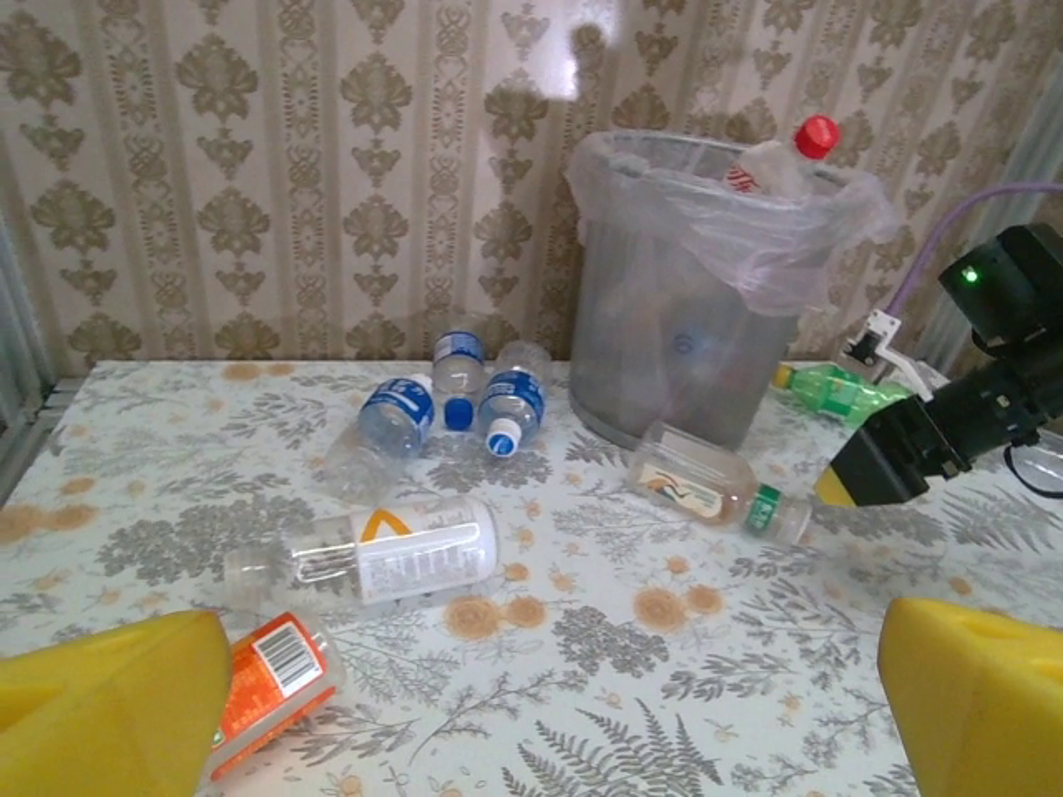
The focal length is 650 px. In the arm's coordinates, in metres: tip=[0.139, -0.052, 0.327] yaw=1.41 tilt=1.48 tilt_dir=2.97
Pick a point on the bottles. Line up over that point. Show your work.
Bottles: at (399, 557)
Spot straight below the gripper: below the image
Offset right in the image ≈ -0.067 m
Offset up in the image ≈ 0.263 m
Image right, in the arm's axes = (cos(yaw), sin(yaw)) = (cos(1.41), sin(1.41)) = (0.160, 0.987)
Image up, in the arm's axes = (-sin(yaw), cos(yaw)) = (-0.987, 0.160)
Move = offset right × image right + offset up × image up = -0.067 × (0.160, 0.987) + 0.263 × (-0.987, 0.160) = (-0.270, -0.024) m
Target = tip + move = (0.139, -0.052) + (-0.270, -0.024) = (-0.131, -0.076) m
Length of the move = √((-0.270)² + (-0.024)²) = 0.271 m
Lined up already (within 0.02 m)? 0.271 ≥ 0.02, so no
